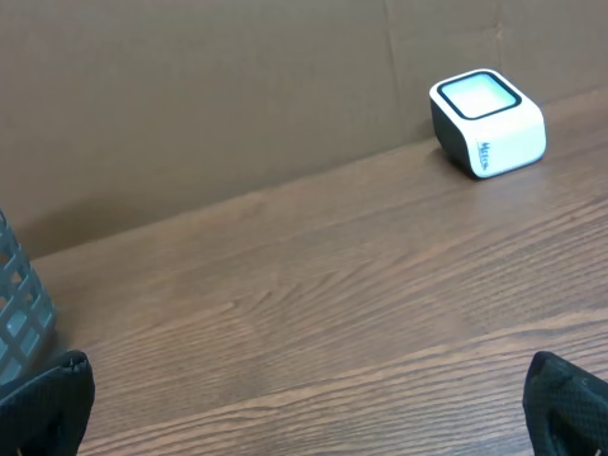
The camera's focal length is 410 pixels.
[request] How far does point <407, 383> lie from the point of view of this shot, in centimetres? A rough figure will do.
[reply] about 27 centimetres
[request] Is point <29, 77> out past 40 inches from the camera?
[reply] no
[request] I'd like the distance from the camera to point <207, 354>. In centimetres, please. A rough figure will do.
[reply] about 35 centimetres
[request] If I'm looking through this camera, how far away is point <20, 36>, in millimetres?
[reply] about 526 millimetres
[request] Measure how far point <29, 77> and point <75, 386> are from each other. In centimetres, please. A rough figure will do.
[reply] about 61 centimetres
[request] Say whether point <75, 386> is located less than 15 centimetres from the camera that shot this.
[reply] yes
